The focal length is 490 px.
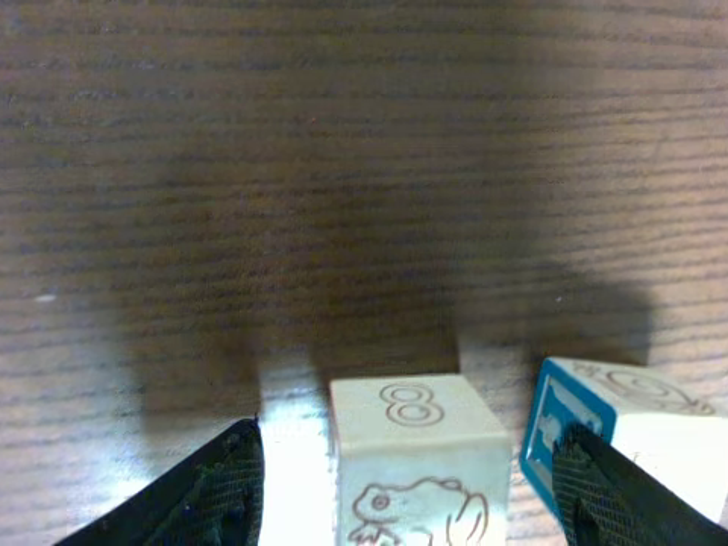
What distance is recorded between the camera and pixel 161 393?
10.4 centimetres

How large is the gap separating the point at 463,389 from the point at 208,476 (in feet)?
0.16

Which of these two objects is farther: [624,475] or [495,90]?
[495,90]

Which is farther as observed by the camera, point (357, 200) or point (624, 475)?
point (357, 200)

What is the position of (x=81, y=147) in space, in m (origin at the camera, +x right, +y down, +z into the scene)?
(-0.051, -0.023, 0.094)

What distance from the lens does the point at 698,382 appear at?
120mm

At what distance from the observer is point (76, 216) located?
0.316 feet

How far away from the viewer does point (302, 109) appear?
0.319 feet

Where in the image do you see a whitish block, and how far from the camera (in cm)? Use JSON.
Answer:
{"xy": [417, 454], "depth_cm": 7.6}

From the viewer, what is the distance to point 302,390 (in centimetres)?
10.7

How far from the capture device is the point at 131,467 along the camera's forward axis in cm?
10.6

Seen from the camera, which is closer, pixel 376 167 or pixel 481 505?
pixel 481 505

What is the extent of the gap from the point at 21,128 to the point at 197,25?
36 mm

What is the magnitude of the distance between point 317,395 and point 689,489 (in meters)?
0.08

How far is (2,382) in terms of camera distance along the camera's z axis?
10.0 cm

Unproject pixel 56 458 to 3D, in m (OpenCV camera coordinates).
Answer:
(-0.061, 0.037, 0.104)

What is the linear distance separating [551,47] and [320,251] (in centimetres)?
6.5

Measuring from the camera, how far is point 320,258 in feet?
0.34
